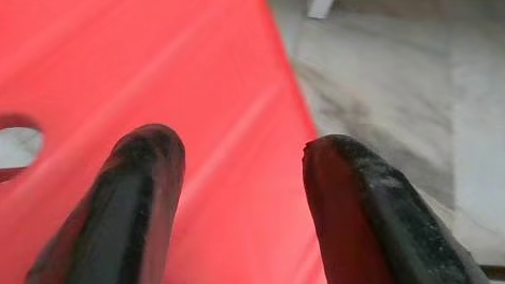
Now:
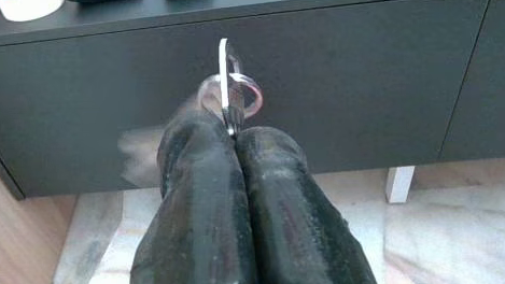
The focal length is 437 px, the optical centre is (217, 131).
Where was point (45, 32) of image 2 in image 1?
out of view
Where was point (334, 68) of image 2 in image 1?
out of view
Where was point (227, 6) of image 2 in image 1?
out of view
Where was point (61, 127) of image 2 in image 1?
out of view
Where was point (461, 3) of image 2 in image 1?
out of view
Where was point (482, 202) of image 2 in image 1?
[397, 32]
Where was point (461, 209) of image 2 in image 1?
[376, 35]
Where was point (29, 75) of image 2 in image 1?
out of view
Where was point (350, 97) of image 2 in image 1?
out of view
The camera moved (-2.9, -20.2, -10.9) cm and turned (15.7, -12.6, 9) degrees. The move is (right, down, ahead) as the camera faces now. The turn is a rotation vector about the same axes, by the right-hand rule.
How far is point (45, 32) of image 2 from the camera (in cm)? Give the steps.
In image 1: out of view, so can't triangulate
Estimated depth: about 60.8 cm
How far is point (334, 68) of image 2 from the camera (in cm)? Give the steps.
In image 1: out of view, so can't triangulate
Estimated depth: about 65.0 cm
